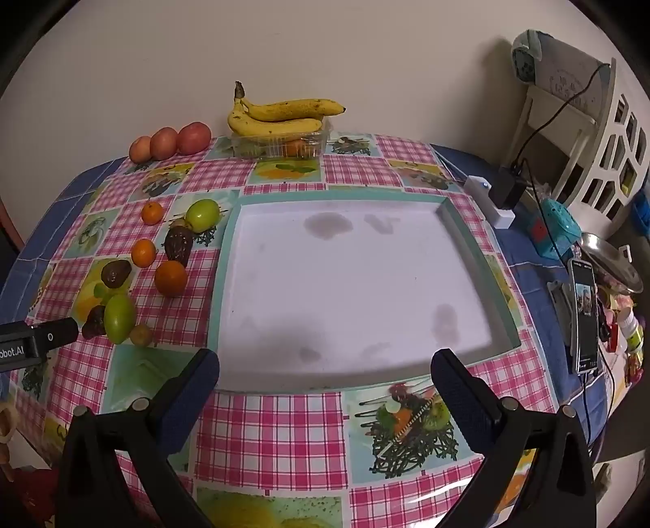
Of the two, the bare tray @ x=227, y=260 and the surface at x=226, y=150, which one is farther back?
The surface at x=226, y=150 is further.

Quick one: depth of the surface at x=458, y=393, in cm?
Close to 7.2 cm.

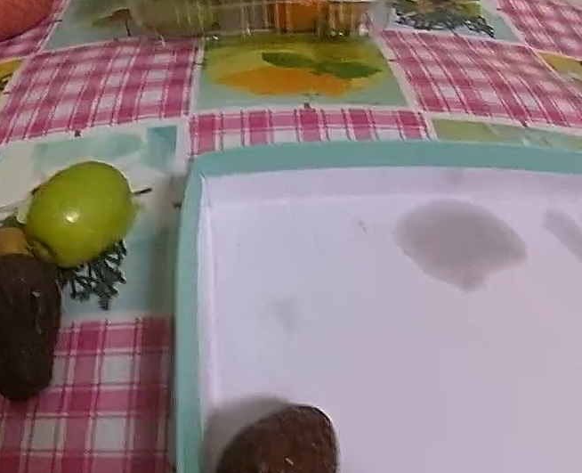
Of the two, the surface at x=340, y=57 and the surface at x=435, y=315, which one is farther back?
The surface at x=340, y=57 is further.

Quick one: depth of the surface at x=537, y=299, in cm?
Close to 21.4 cm.

